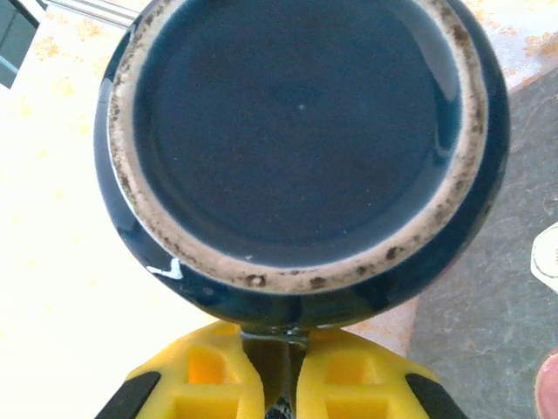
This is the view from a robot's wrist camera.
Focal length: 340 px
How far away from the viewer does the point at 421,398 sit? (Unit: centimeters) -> 5.5 cm
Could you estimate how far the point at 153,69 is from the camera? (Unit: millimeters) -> 70 mm
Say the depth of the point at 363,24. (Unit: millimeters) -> 69 mm
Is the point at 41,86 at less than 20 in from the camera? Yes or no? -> No
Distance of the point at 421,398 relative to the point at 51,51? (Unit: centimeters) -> 89.1 cm
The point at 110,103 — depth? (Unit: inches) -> 2.6 in
